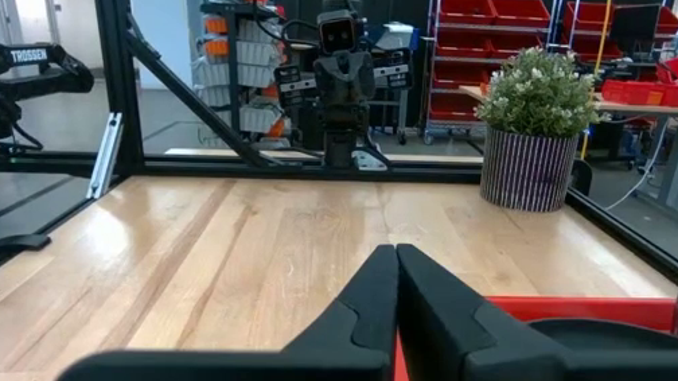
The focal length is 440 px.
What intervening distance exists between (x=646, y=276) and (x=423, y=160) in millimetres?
435

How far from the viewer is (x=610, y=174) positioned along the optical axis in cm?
348.3

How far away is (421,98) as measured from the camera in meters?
4.48

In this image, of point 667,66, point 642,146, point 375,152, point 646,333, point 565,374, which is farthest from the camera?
point 642,146

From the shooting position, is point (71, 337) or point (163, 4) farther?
point (163, 4)

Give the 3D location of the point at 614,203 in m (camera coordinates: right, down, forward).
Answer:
(1.878, 0.092, 2.894)

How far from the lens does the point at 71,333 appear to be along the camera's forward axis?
14.32 inches

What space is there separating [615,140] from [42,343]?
13.841ft

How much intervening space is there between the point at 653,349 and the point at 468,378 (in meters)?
0.35

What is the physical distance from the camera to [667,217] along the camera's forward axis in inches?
107.15

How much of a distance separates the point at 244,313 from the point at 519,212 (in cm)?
43.8

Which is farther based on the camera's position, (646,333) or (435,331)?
(646,333)

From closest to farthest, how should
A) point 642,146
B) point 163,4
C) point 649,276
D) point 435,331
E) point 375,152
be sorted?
1. point 435,331
2. point 649,276
3. point 375,152
4. point 642,146
5. point 163,4

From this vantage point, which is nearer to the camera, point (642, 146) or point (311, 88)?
point (311, 88)

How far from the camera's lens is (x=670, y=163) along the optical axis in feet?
9.04

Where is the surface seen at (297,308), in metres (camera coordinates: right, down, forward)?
(-0.038, 0.110, 0.406)

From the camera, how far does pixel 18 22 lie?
441.6cm

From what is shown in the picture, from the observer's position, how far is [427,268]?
0.09 metres

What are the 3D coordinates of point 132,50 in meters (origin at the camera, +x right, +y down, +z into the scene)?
(-0.327, -0.222, 0.689)

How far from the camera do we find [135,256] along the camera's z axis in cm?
49.1

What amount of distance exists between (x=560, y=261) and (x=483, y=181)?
21.1 cm

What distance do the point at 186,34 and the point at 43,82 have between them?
4248 mm

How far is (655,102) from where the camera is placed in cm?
234.9
